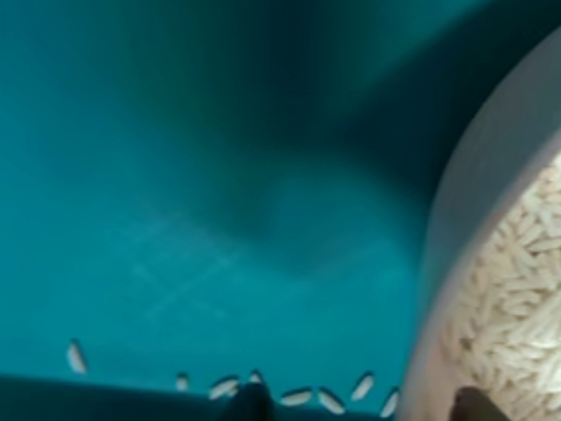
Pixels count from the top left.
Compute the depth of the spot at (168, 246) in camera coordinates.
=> 12.0 centimetres.
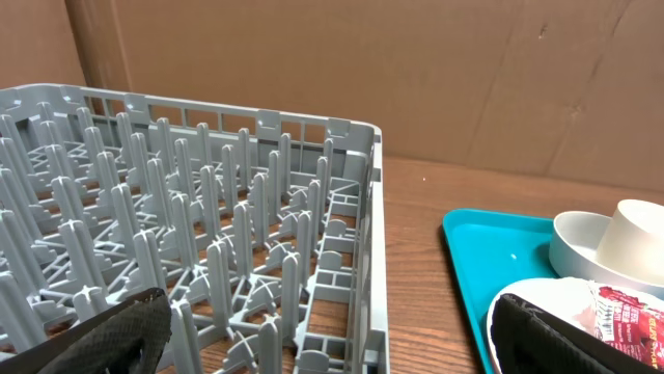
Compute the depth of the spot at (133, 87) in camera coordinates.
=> 62.6 centimetres.
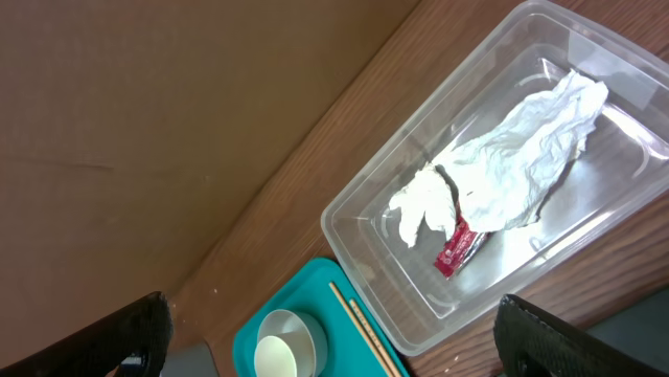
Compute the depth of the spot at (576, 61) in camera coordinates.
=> 33.2 centimetres.
